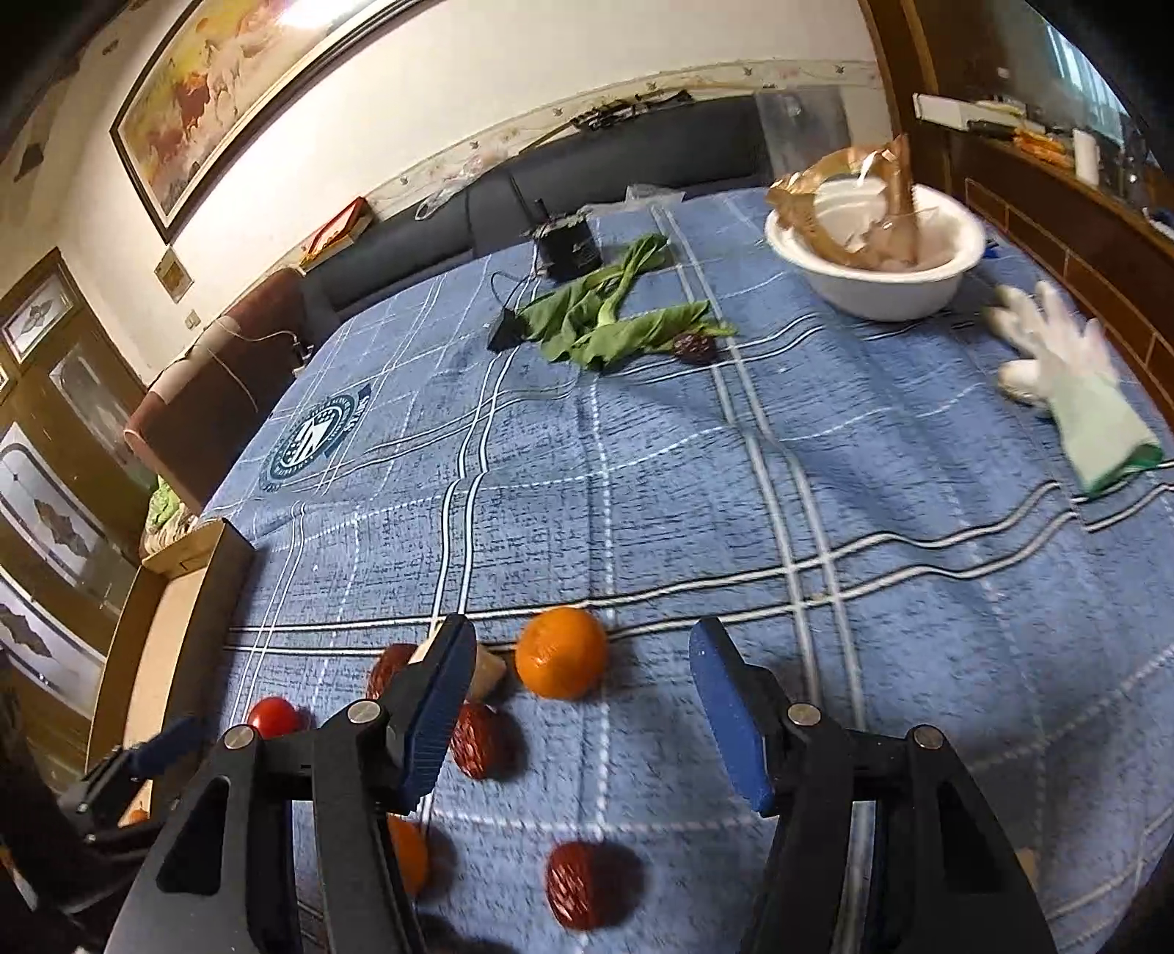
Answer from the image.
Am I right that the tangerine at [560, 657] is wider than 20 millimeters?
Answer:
Yes.
